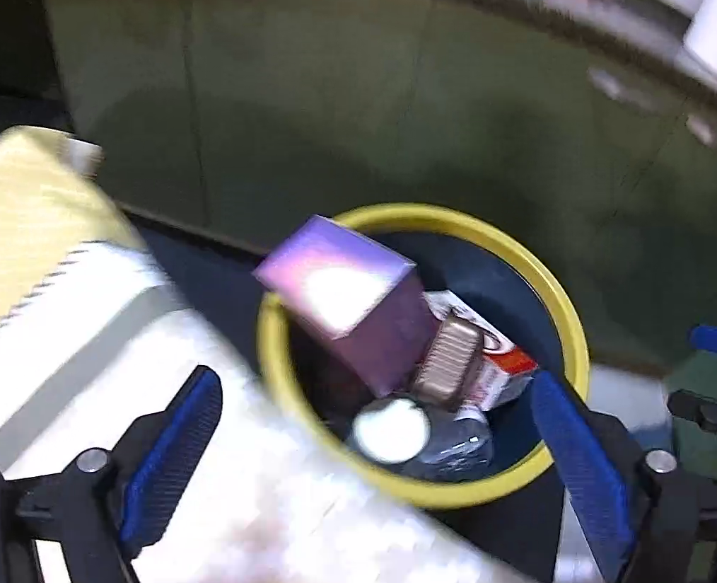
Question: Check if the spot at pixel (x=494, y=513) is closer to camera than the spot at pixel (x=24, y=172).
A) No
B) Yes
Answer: A

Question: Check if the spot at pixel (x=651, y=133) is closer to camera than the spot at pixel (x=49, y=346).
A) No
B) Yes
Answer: A

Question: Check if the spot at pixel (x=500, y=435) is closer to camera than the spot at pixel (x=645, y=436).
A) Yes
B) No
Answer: A

